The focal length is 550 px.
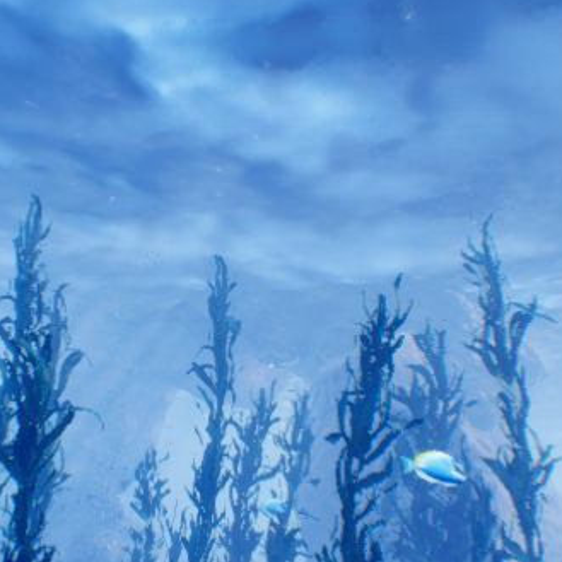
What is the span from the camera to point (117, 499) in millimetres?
23343

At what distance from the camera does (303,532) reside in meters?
17.1

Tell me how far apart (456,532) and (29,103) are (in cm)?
1210

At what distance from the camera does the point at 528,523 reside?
6986 mm

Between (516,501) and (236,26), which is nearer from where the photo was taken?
(516,501)

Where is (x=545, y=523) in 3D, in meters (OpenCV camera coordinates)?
(7.61, 7.31, 17.62)

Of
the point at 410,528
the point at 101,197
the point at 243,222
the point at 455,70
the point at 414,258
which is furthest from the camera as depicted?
the point at 414,258

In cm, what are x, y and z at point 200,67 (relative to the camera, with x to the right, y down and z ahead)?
(-172, -426, 1123)

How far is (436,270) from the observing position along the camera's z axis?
1915 cm

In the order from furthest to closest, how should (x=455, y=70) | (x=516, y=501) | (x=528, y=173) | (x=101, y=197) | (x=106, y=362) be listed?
1. (x=106, y=362)
2. (x=101, y=197)
3. (x=528, y=173)
4. (x=455, y=70)
5. (x=516, y=501)

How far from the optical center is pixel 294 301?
20.9 metres

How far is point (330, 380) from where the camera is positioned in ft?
58.2

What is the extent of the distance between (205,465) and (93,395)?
1751cm

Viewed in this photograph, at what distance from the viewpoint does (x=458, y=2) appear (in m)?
10.0

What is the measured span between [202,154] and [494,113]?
6356 millimetres

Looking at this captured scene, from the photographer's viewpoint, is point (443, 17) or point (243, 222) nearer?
point (443, 17)

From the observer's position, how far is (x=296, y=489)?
57.3 ft

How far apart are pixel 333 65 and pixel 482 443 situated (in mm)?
11727

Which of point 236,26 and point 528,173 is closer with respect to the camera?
point 236,26

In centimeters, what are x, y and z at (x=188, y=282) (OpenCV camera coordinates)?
(-376, 12, 2125)

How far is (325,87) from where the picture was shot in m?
11.8

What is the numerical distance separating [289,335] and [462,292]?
6.08 meters

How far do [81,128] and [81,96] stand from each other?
1164 millimetres
